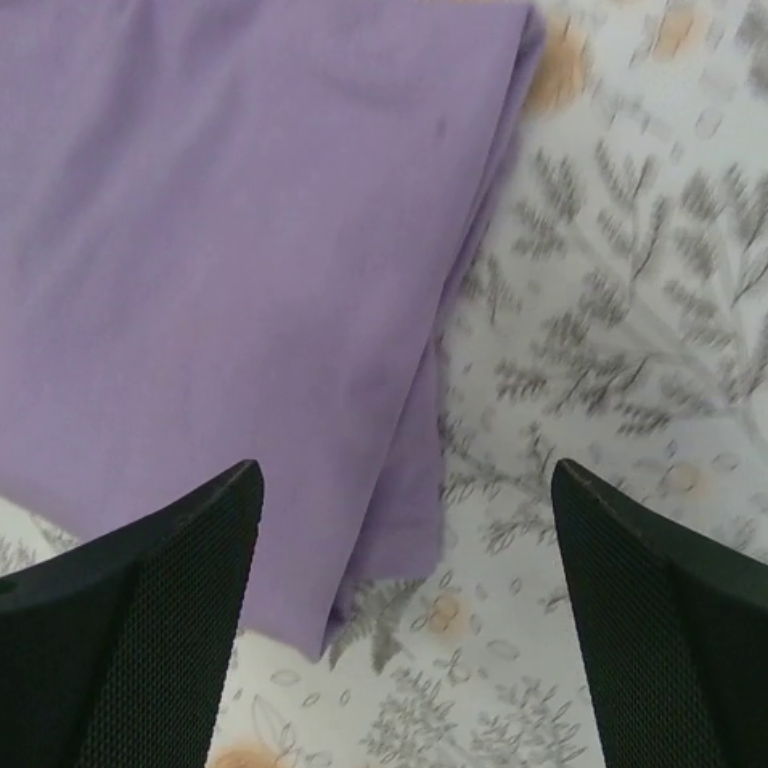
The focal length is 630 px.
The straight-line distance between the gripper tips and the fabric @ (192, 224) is 159 millimetres.
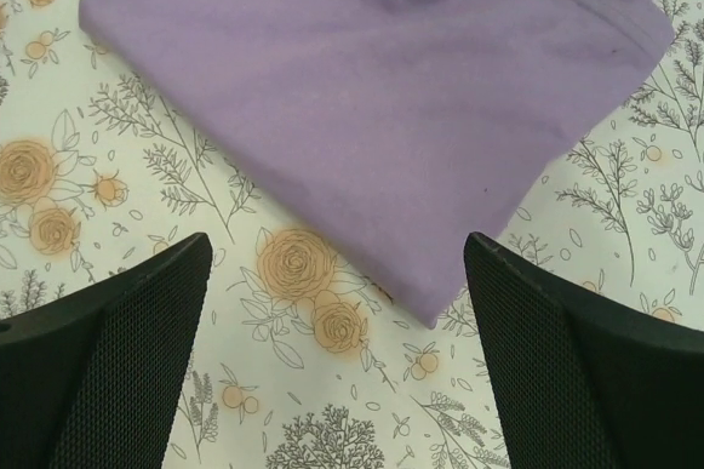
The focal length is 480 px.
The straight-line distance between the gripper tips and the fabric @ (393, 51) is 174 millimetres.
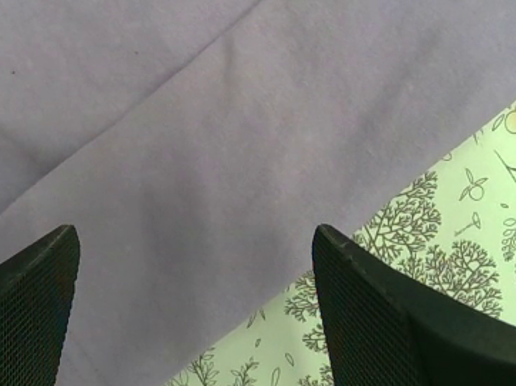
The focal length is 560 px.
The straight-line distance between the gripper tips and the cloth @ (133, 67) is 88 millimetres.
